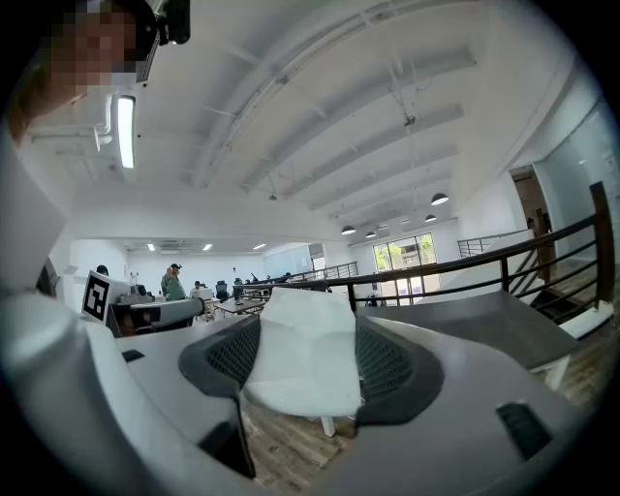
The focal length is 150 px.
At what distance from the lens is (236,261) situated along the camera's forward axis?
6.95 meters

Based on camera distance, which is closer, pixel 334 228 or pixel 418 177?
pixel 418 177

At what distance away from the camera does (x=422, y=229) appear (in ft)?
20.00

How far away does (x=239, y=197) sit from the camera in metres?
3.94

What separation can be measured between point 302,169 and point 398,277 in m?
3.81

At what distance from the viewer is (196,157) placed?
7.544ft

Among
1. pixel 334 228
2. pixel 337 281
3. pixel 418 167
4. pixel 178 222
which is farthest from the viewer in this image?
pixel 334 228

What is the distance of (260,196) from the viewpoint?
4490mm

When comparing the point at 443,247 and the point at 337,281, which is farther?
the point at 443,247

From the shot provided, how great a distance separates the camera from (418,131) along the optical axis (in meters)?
2.40

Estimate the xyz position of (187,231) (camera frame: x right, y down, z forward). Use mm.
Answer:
(-2766, -374, 2779)

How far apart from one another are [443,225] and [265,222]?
7887 mm

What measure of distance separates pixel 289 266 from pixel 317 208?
289.1 cm

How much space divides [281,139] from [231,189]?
6.790ft

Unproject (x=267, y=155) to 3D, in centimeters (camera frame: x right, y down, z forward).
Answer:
(-95.0, -214.7, 302.7)

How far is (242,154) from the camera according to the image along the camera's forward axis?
109.73 inches

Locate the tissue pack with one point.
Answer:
(305, 356)

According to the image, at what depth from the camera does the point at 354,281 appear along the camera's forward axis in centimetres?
140.1
